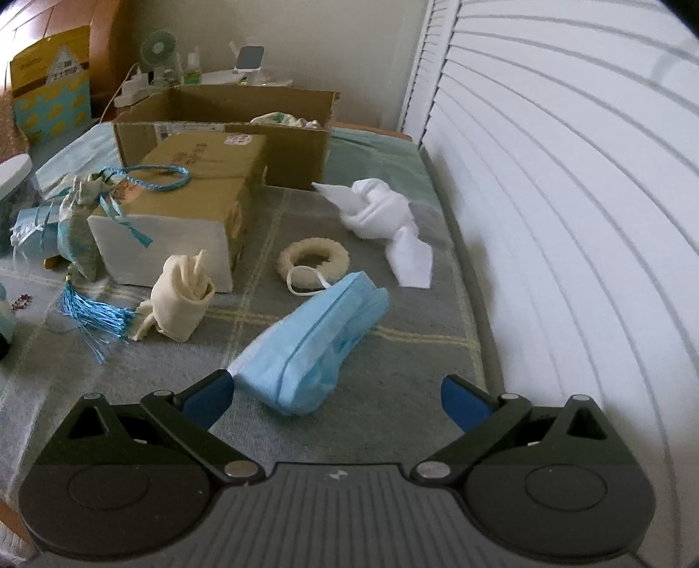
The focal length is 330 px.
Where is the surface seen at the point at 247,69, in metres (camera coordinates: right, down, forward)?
(-0.225, -0.548, 0.602)

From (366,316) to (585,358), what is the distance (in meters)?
0.115

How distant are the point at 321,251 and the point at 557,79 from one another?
0.690 feet

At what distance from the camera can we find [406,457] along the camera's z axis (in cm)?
14.8

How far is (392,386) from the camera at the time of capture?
0.175 metres

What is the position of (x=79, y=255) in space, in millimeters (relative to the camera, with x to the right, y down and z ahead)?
(-186, -33, 173)

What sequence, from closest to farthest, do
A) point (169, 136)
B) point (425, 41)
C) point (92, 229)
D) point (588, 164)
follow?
point (588, 164) → point (92, 229) → point (169, 136) → point (425, 41)

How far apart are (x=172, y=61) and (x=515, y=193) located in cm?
89.4

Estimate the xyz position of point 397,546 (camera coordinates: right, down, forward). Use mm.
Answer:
(8, 36, 37)

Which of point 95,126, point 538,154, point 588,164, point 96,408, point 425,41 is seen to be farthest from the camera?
point 425,41

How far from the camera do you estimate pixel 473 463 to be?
0.187ft

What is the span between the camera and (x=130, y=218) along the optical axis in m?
0.153

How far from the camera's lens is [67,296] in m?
0.172

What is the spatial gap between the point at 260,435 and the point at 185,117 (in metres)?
0.406

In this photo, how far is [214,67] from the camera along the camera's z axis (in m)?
0.751

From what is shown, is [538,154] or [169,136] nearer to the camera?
[538,154]

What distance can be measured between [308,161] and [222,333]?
0.569 feet

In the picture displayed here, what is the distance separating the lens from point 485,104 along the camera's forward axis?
0.835ft

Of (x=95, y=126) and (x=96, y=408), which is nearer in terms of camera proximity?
(x=96, y=408)

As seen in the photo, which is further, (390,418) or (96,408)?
(390,418)

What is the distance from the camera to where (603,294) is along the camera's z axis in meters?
0.120

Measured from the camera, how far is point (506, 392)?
192 mm

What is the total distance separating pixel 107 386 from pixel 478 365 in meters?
0.225
